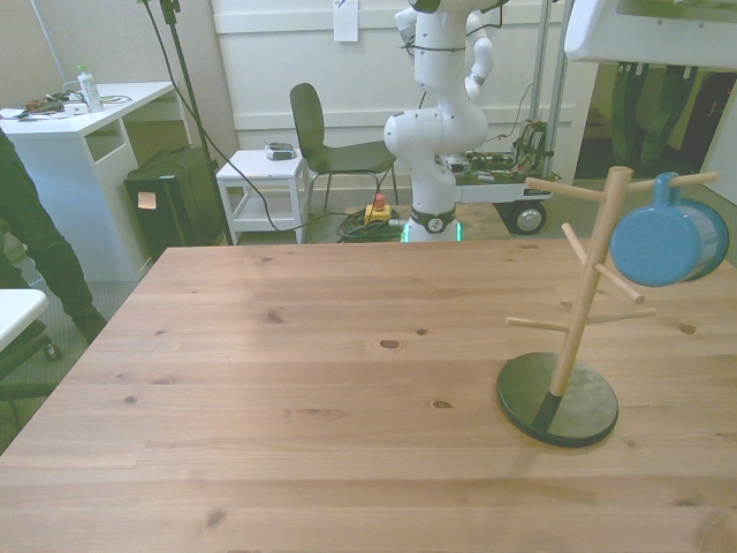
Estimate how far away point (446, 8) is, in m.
0.830
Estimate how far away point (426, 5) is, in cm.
80.9
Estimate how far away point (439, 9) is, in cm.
83.2
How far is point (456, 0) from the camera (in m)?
0.811
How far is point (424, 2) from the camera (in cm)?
80.4
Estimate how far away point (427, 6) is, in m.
0.813
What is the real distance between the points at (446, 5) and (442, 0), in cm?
1.5
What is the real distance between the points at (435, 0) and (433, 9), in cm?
2.6
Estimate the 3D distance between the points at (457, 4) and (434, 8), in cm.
4.2
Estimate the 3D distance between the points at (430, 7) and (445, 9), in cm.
3.7
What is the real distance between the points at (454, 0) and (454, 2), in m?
0.005
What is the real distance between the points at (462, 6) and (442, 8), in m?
0.037
